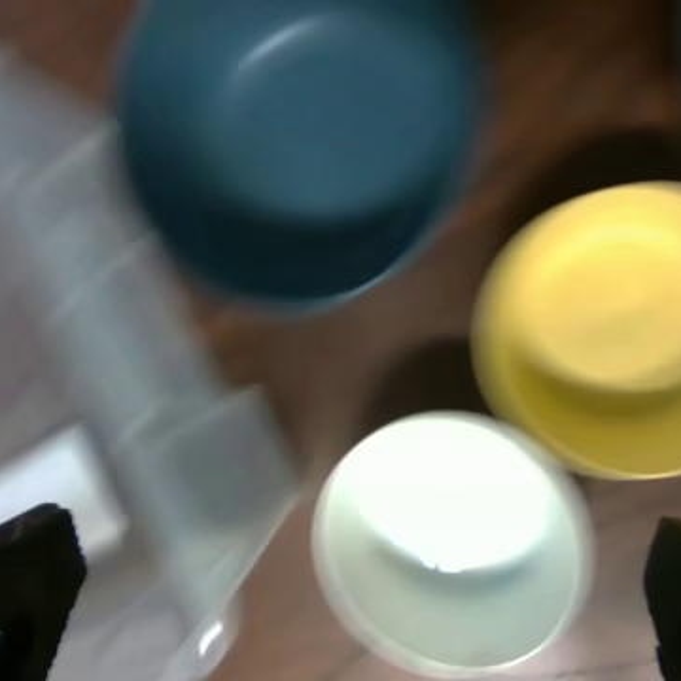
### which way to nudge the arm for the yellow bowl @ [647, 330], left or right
right

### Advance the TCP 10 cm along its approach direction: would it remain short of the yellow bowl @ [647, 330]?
yes

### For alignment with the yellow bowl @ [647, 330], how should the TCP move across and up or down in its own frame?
right 13.6 cm / down 4.4 cm

